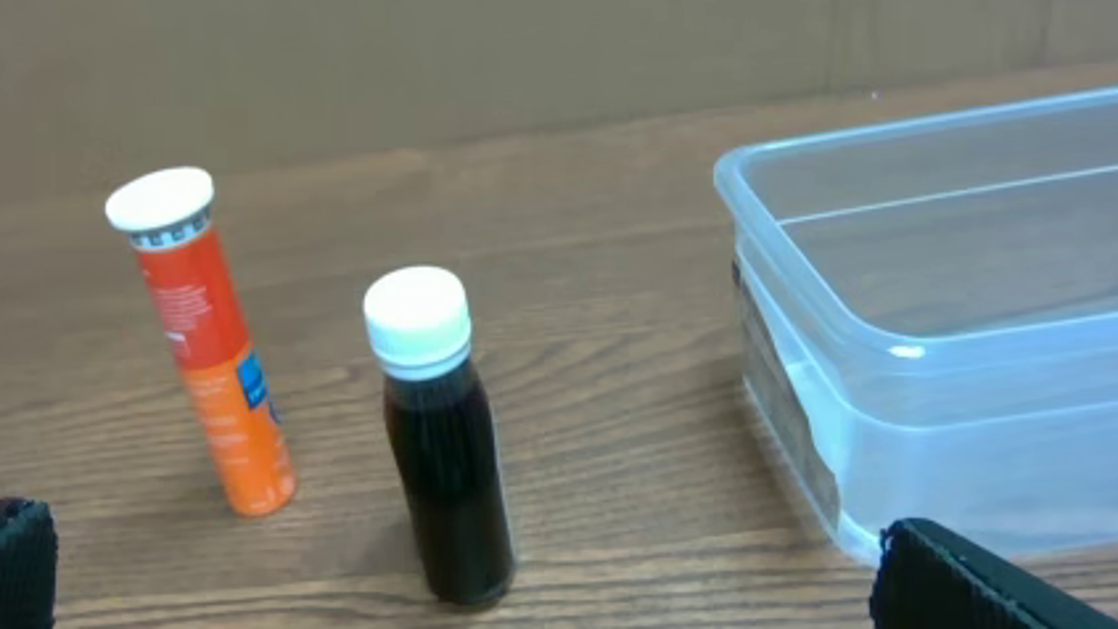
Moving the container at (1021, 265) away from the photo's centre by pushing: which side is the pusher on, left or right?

left

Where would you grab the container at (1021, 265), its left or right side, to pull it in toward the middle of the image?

left

